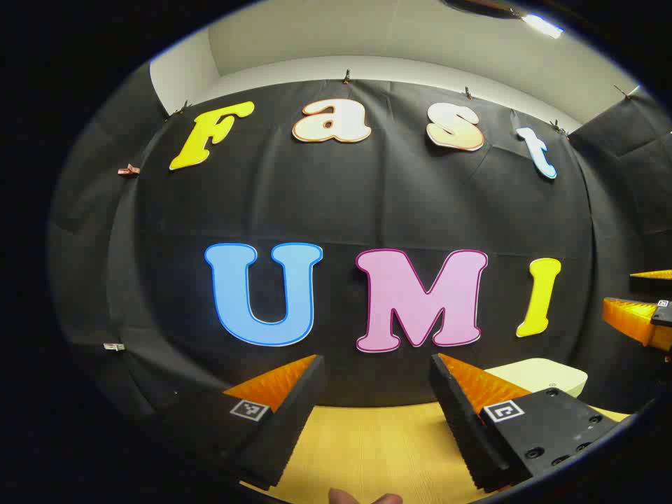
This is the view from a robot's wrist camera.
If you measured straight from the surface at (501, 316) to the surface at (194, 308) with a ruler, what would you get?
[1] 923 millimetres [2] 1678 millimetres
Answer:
1
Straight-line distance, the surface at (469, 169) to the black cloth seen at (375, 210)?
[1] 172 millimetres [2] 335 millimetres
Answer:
2
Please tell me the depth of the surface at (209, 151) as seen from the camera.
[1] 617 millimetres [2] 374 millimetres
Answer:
1
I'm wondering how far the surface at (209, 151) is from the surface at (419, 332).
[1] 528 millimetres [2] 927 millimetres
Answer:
2
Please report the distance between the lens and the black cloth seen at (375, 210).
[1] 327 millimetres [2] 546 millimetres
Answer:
2
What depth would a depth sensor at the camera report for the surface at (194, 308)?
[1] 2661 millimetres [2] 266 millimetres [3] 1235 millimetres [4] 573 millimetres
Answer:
4
